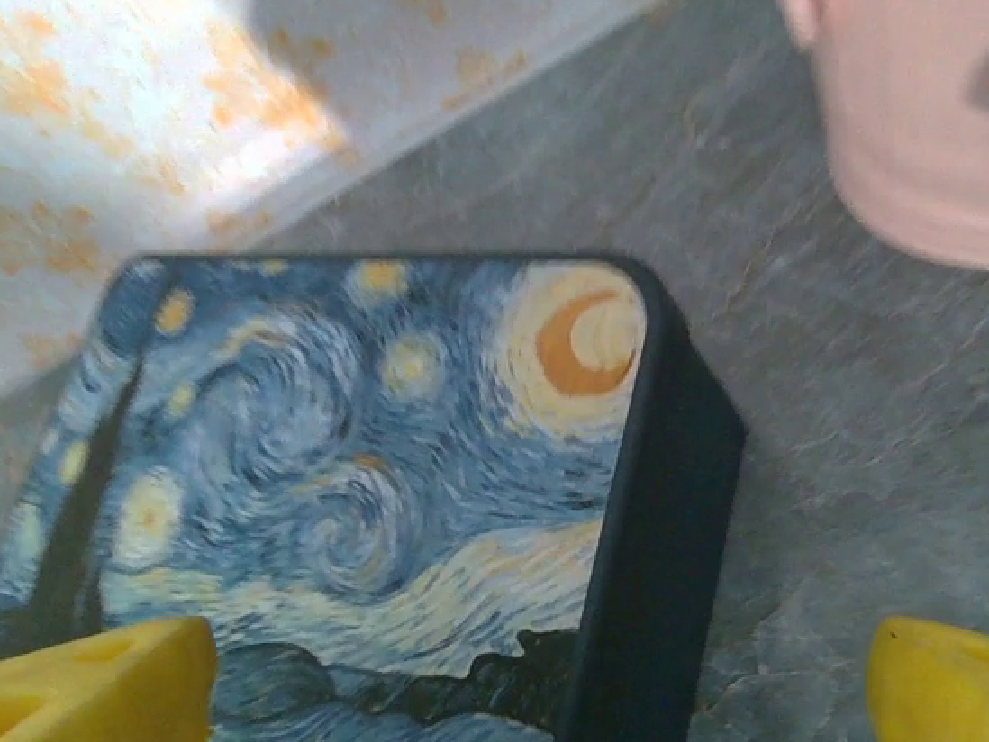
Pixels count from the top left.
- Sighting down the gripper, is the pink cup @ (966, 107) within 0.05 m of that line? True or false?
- false
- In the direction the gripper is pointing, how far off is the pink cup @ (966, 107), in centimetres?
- 6.8 cm
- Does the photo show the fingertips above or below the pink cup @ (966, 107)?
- below
